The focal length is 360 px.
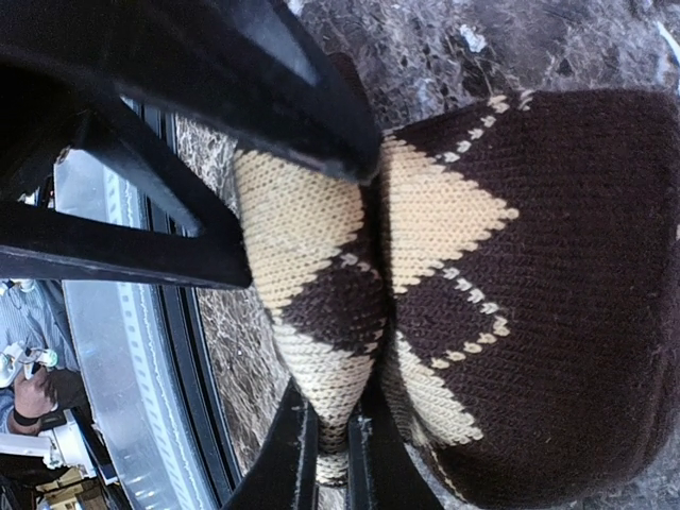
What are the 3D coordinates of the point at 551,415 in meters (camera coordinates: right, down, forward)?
(0.037, 0.026, 0.049)

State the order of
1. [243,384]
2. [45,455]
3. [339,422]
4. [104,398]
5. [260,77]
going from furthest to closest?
[45,455], [104,398], [243,384], [339,422], [260,77]

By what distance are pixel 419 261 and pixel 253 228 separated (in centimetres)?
3.3

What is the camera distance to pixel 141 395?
241mm

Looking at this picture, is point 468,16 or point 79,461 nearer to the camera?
point 468,16

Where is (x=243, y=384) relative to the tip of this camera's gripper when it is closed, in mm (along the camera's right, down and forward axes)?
(-37, 23, 62)

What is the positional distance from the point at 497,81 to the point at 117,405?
0.418m

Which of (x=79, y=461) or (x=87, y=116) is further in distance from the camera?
(x=79, y=461)

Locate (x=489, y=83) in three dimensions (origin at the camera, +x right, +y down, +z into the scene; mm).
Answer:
(34, -36, 66)

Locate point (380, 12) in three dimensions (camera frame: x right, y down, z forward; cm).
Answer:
(1.3, -6.3, 8.0)

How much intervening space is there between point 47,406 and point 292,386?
1.000 meters

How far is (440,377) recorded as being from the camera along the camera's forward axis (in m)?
0.061

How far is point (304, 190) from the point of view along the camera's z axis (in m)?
0.064

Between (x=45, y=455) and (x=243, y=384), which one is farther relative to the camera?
(x=45, y=455)

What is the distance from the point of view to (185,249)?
0.072 m

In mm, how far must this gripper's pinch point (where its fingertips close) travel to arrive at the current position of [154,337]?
163

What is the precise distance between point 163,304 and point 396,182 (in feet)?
0.560

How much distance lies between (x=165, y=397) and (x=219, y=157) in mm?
154

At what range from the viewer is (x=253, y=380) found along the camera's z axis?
0.450 feet

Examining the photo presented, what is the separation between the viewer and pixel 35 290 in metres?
0.673

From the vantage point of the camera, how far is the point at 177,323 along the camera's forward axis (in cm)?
17.8

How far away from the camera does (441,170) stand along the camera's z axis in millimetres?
61

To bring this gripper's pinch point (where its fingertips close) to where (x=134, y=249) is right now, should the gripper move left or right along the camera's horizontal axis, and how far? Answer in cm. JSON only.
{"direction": "left", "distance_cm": 3.9}

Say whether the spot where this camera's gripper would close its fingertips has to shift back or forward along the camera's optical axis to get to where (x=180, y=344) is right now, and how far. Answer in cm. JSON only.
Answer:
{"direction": "forward", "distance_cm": 10.0}

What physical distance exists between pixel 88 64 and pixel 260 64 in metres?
0.023

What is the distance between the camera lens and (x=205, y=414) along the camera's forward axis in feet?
0.573

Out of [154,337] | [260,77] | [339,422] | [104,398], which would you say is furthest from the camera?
[104,398]
